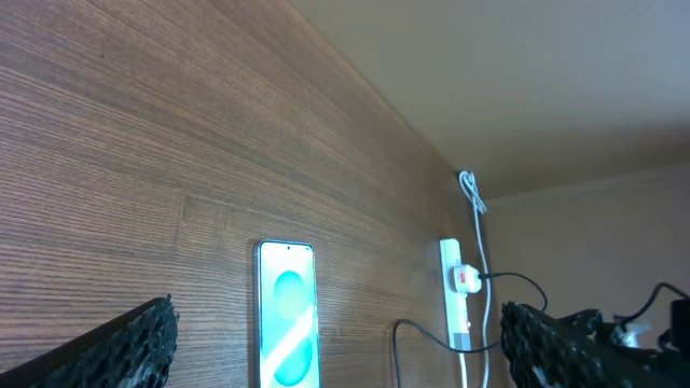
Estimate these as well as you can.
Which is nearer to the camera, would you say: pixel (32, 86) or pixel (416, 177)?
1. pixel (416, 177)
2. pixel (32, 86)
2
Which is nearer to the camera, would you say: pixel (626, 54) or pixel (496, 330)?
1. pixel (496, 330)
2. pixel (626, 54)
2
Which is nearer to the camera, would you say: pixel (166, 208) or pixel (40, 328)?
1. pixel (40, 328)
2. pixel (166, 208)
1
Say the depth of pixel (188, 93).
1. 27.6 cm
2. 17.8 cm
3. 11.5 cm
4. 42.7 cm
1
